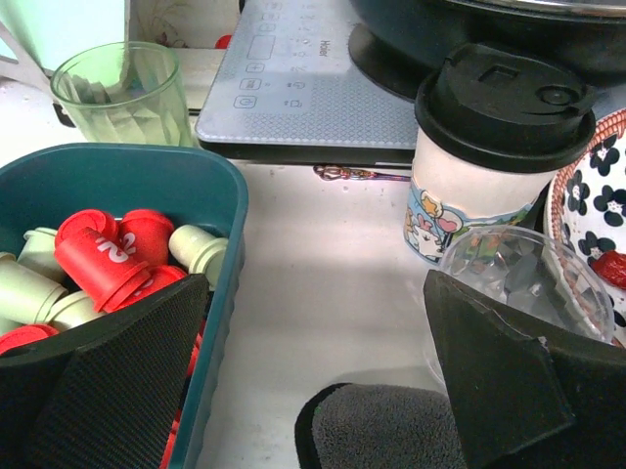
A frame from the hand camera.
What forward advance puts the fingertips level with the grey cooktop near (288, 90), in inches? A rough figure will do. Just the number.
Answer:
8
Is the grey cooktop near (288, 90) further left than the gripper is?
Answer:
yes
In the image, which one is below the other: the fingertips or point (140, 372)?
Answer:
point (140, 372)
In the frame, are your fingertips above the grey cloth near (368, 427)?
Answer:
yes
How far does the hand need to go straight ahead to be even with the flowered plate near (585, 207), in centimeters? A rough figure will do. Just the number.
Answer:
9
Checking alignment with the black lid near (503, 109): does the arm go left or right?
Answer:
right
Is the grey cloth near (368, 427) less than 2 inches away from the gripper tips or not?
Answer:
no
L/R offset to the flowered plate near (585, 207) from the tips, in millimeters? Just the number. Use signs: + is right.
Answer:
175
